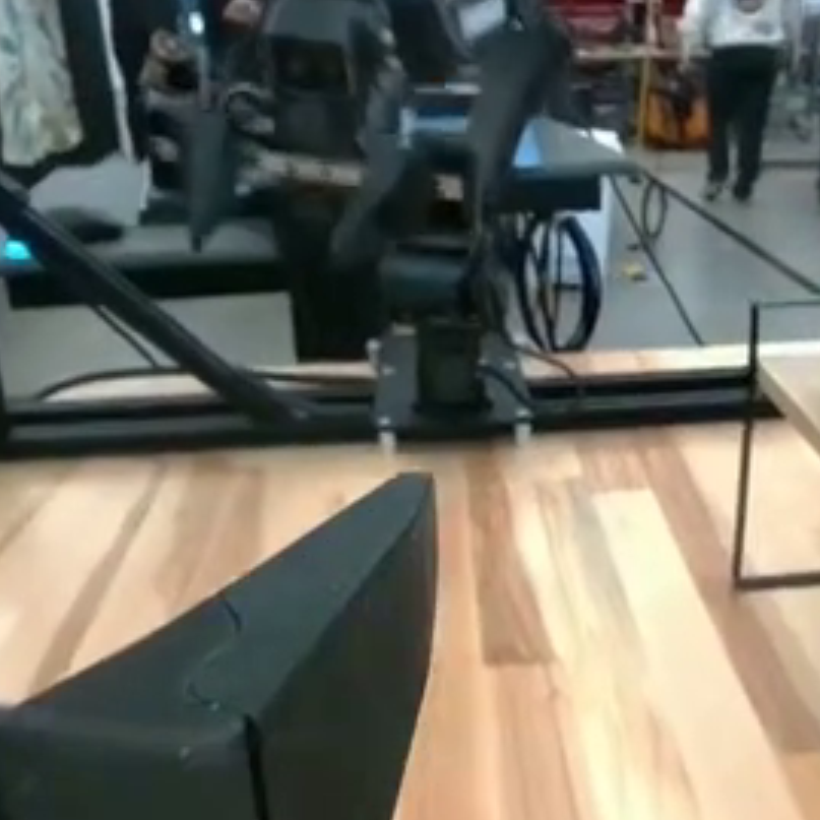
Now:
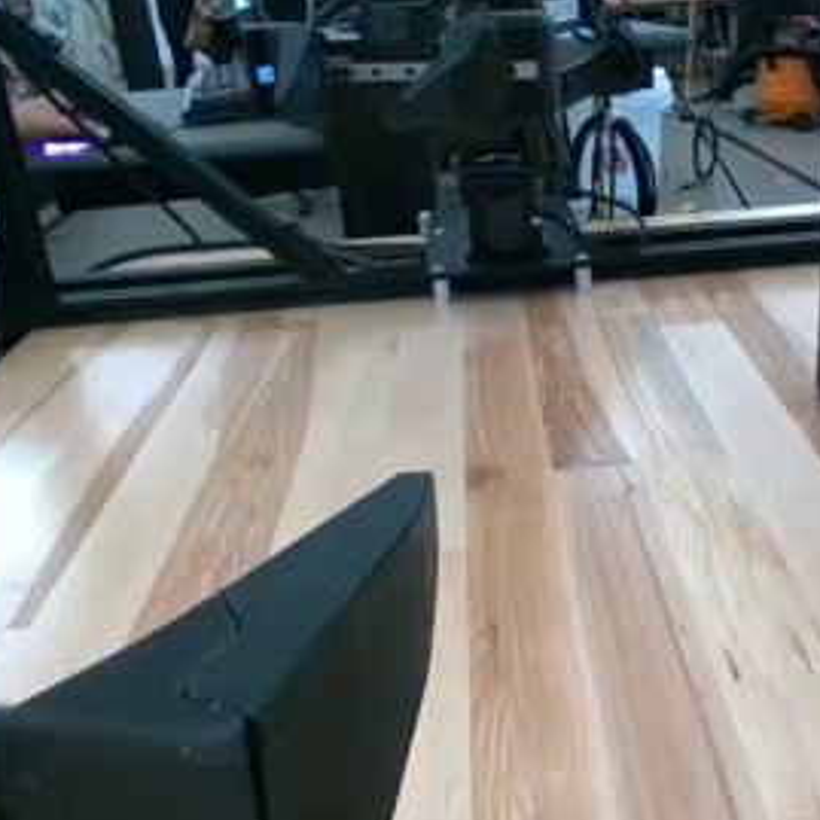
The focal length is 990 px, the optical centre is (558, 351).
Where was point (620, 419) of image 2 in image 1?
[549, 604]
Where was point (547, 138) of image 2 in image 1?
[489, 290]
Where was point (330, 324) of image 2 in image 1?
[278, 473]
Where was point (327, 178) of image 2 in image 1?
[280, 284]
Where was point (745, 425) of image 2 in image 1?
[664, 618]
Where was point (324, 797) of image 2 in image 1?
on the gripper
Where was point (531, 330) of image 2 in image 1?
[471, 491]
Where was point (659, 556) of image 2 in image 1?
[577, 773]
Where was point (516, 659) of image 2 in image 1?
out of view
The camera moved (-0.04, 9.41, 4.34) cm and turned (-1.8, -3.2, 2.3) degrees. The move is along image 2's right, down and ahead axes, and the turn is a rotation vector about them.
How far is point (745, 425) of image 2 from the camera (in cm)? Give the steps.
In image 1: (664, 618)
Lens distortion: small
Corrected for the turn = (664, 618) rotated by (1.8, 3.2, -2.3) degrees = (729, 581)
Parallax in y = 581 - 425 = 156 px
Pixels from centre = 581 - 351 = 230 px
Depth = (focal length × move down - pixels from centre × move ahead) / parallax = (990 × 9.41 - 230 × 4.34) / 156 = (9315.9 - 998.2) / 156 = 8317.7 / 156 = 53.3 cm
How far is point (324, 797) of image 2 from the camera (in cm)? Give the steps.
In image 1: it moves with the camera, so can't triangulate
Depth by eye ≈ 7.0 cm
